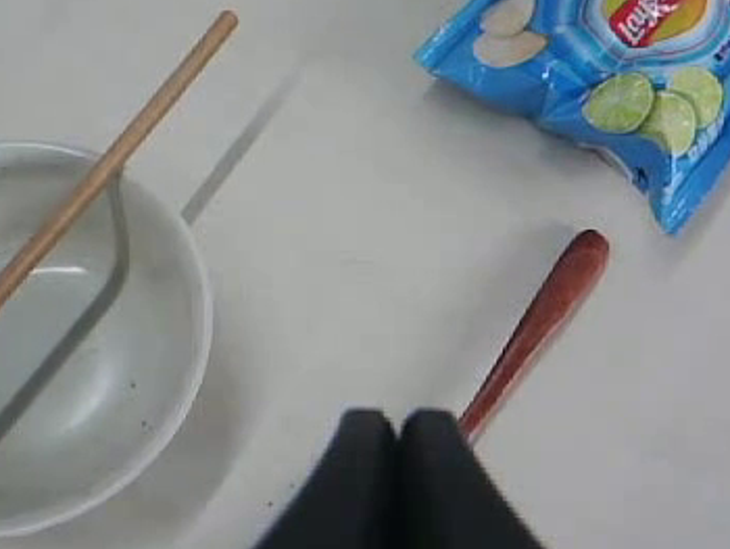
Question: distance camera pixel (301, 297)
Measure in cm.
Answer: Approximately 38.7 centimetres

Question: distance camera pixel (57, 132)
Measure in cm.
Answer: Approximately 40.4 centimetres

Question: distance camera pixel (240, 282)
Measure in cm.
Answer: Approximately 38.8 centimetres

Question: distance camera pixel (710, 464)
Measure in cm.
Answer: Approximately 37.6 centimetres

